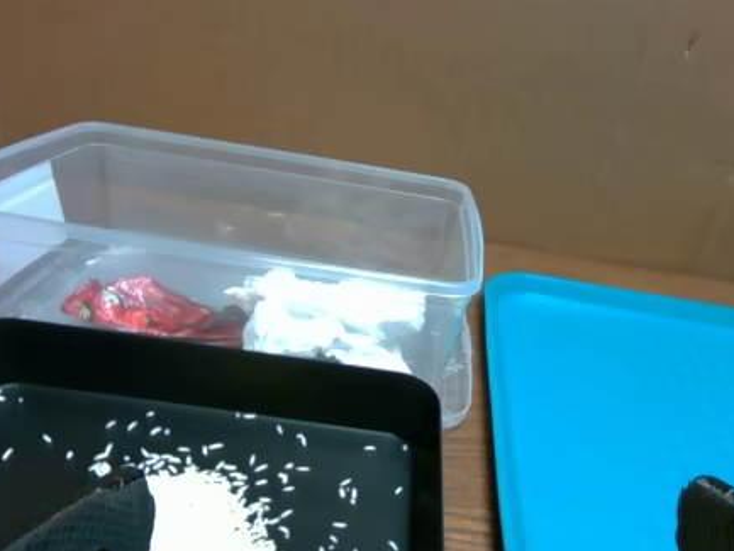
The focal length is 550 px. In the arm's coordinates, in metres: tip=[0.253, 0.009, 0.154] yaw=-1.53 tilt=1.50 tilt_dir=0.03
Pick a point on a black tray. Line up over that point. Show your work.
Black tray: pixel (7, 351)
Going straight down, the gripper lands: below the image
Gap right in the image ≈ -0.215 m
Gap up in the image ≈ 0.192 m
Image right, in the arm's axes = (cos(yaw), sin(yaw)) = (cos(-1.53), sin(-1.53)) = (0.041, -0.999)
Image up, in the arm's axes = (-sin(yaw), cos(yaw)) = (0.999, 0.041)
Move = gap right × image right + gap up × image up = -0.215 × (0.041, -0.999) + 0.192 × (0.999, 0.041) = (0.183, 0.223) m
Target = tip + move = (0.253, 0.009) + (0.183, 0.223) = (0.436, 0.232) m
Length of the move = √(0.183² + 0.223²) = 0.288 m
Lined up already (within 0.02 m)? 0.288 ≥ 0.02, so no
